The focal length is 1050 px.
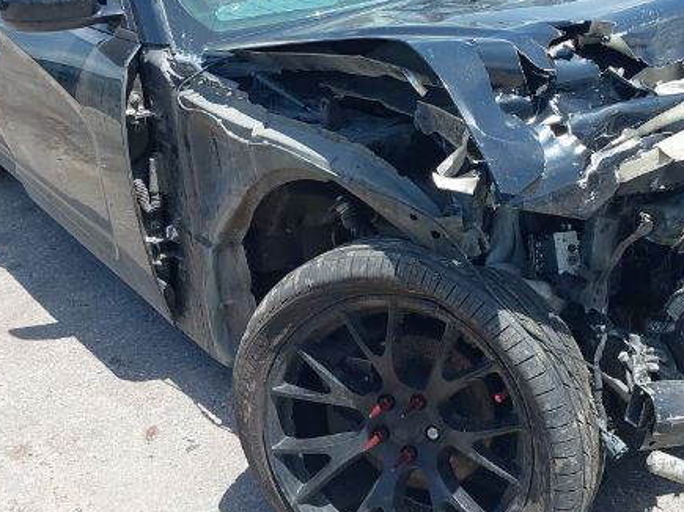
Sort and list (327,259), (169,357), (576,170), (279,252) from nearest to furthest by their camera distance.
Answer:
1. (576,170)
2. (327,259)
3. (279,252)
4. (169,357)

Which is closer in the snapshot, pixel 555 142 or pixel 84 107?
pixel 555 142

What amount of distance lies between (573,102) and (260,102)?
2.88 feet

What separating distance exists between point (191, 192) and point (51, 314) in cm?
149

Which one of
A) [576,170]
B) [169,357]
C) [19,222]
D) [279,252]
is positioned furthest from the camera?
[19,222]

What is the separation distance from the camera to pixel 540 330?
2.24 metres

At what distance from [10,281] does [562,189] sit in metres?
3.12

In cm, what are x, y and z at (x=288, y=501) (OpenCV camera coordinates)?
(-13, 63, 276)

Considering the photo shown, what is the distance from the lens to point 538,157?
212 centimetres

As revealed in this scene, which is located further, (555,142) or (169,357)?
(169,357)

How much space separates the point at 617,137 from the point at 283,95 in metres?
0.97

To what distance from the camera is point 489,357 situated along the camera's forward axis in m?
2.31

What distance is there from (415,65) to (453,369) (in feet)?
2.38

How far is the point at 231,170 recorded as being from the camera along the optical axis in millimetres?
2826

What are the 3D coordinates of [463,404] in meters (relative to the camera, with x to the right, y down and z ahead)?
(0.30, 0.36, 2.57)

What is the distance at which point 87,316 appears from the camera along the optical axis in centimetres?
423

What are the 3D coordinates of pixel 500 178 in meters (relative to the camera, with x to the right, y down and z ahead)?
(0.32, -0.16, 2.10)

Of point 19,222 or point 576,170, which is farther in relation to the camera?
point 19,222

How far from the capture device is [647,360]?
7.45 ft

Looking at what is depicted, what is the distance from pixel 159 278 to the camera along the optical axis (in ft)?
10.8

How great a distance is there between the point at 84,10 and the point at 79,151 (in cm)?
58

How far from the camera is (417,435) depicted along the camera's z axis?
258 cm

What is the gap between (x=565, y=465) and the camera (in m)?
2.25
